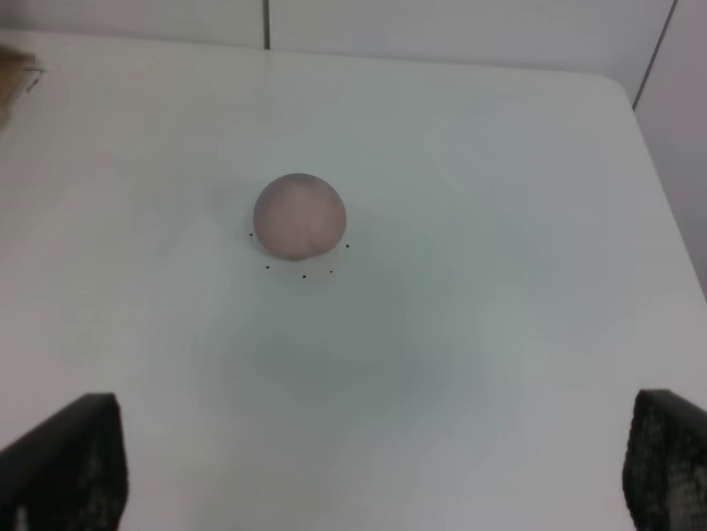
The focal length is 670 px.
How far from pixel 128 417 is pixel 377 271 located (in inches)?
7.87

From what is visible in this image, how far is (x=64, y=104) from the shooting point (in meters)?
0.615

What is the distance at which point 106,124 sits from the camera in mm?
601

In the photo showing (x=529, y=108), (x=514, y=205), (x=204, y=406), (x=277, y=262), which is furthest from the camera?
(x=529, y=108)

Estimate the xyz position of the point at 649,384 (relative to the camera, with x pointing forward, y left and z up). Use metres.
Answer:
(0.455, -0.196, -0.079)

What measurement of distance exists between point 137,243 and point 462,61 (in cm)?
39.9

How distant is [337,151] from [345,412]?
25.8 centimetres

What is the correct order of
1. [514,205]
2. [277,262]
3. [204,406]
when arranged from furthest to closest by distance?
[514,205] > [277,262] > [204,406]

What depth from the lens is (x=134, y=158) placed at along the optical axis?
0.573 meters

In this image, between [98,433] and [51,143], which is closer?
[98,433]

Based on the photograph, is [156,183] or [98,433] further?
[156,183]

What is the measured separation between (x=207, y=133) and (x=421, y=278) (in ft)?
0.795

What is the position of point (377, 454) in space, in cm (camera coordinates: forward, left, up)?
(40.9, -1.3, -11.3)

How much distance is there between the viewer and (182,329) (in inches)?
18.12

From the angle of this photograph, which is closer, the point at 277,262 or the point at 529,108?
the point at 277,262

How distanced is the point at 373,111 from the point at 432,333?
0.260m

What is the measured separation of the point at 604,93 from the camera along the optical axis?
685 millimetres

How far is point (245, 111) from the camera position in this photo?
627mm

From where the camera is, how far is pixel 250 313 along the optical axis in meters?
0.472

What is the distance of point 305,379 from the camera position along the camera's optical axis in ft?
1.441

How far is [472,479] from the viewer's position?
40.2 cm

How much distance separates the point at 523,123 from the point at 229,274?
32.4 cm

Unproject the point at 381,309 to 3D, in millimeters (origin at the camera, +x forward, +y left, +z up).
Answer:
(481, -18, -31)
